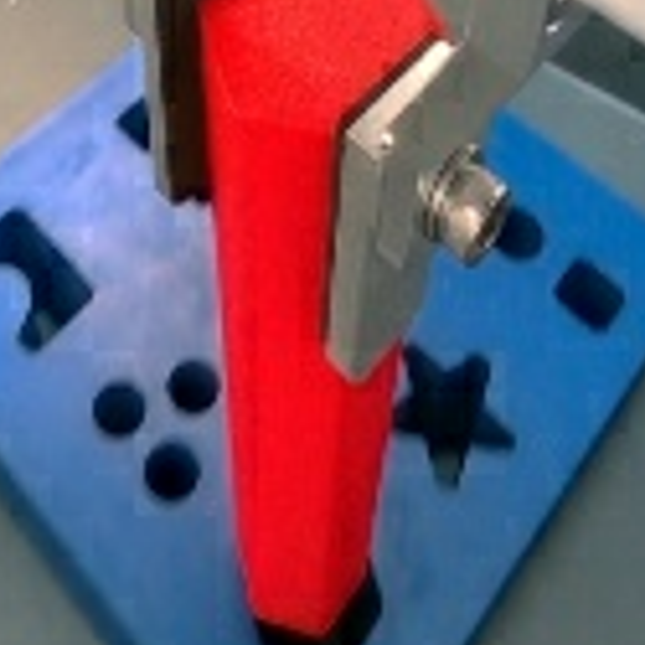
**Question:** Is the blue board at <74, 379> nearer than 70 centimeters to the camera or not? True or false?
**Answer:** true

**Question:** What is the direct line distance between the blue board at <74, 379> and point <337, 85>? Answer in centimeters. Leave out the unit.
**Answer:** 18.1

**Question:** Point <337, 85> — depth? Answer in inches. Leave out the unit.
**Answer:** 4.8

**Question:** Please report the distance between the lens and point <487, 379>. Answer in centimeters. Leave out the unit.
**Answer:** 29.4

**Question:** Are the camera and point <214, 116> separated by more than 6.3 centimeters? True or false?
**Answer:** true

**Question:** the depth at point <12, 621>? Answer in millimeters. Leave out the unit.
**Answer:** 283

